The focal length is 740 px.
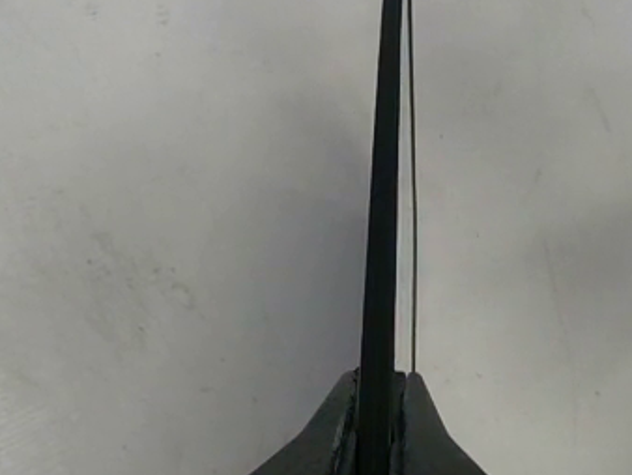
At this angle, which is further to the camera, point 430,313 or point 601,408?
point 601,408

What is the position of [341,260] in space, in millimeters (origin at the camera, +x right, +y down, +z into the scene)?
(15, 13, 408)

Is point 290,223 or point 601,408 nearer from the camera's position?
point 290,223

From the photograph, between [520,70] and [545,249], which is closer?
[545,249]

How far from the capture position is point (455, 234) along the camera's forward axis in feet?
1.479

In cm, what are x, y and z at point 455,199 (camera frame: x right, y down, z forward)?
(8.8, -2.4, 46.1)

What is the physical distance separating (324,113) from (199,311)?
146 mm

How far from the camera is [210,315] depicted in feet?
1.199

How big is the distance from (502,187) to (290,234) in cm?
16.2

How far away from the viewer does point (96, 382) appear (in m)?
0.332

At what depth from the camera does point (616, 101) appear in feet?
1.877

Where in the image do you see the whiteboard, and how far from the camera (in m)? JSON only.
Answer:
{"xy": [266, 129], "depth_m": 0.419}

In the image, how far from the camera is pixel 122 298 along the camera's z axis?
0.351m

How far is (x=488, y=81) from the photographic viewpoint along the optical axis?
514 millimetres

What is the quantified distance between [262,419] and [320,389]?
0.116ft

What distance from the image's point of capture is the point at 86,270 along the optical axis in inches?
13.77

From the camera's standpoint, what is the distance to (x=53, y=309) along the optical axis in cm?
33.7
